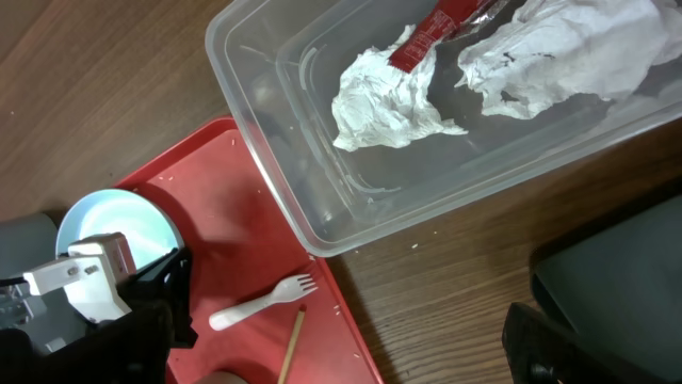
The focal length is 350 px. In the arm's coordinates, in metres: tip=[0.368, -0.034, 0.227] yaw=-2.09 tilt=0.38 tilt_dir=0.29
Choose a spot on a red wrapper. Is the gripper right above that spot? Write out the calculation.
Red wrapper: at (432, 32)
Spot straight below the gripper: (410, 189)
Offset right in the image: about 0.014 m
Offset up in the image: about 0.120 m
Image right, in the arm's axes = (cos(yaw), sin(yaw)) = (cos(-2.09), sin(-2.09)) = (-0.496, -0.868)
Image up, in the arm's axes = (-sin(yaw), cos(yaw)) = (0.868, -0.496)
Move = offset right * image right + offset up * image up = 0.014 * (-0.496, -0.868) + 0.120 * (0.868, -0.496) = (0.097, -0.072) m
New position = tip + move = (0.368, -0.034) + (0.097, -0.072) = (0.465, -0.106) m
Distance to move = sqrt(0.097^2 + (-0.072)^2) = 0.121 m
Lined up (within 0.02 m)? 0.121 >= 0.02, so no
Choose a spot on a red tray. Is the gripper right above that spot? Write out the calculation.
Red tray: at (203, 181)
Spot straight below the gripper: (410, 189)
Offset right in the image: about -0.227 m
Offset up in the image: about -0.004 m
Image right, in the arm's axes = (cos(yaw), sin(yaw)) = (cos(-2.09), sin(-2.09)) = (-0.496, -0.868)
Image up, in the arm's axes = (-sin(yaw), cos(yaw)) = (0.868, -0.496)
Move = offset right * image right + offset up * image up = -0.227 * (-0.496, -0.868) + (-0.004) * (0.868, -0.496) = (0.109, 0.199) m
New position = tip + move = (0.368, -0.034) + (0.109, 0.199) = (0.477, 0.165) m
Distance to move = sqrt(0.109^2 + 0.199^2) = 0.227 m
Lined up (within 0.02 m)? 0.227 >= 0.02, so no
